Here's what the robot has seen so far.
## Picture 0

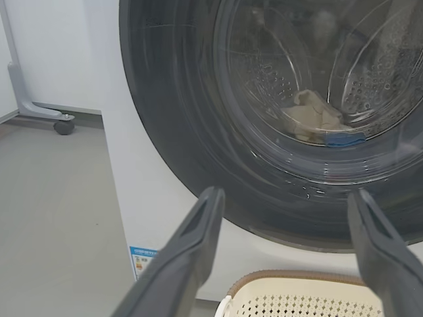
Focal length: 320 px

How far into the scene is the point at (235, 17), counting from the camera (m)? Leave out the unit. 0.36
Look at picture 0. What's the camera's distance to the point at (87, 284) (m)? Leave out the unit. 0.69
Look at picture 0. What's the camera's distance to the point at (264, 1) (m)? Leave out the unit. 0.36
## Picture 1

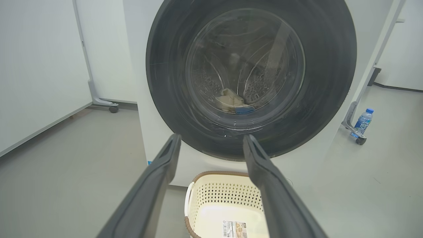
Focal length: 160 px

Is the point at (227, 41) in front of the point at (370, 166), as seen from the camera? Yes.
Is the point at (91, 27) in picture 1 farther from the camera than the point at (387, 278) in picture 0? Yes.
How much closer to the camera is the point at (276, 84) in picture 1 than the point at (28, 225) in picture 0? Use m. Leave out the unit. 0.38
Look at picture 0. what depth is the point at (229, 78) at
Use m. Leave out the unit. 0.40
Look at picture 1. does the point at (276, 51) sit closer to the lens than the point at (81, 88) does Yes.
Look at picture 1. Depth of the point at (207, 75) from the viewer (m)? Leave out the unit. 0.47
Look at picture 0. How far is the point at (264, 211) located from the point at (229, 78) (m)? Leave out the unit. 0.17
